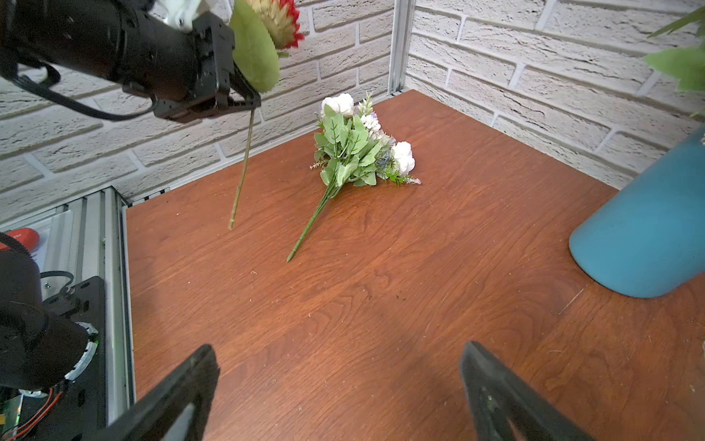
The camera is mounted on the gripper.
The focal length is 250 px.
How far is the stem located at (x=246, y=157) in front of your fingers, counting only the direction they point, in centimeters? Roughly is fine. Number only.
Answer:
31
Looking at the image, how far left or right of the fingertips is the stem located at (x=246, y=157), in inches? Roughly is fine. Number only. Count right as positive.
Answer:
-5
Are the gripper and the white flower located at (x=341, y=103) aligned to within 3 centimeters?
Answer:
nope
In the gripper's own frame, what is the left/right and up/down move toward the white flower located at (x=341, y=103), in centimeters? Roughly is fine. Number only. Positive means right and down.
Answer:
[1, -6]
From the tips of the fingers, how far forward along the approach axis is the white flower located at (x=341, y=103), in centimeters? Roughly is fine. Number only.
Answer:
38
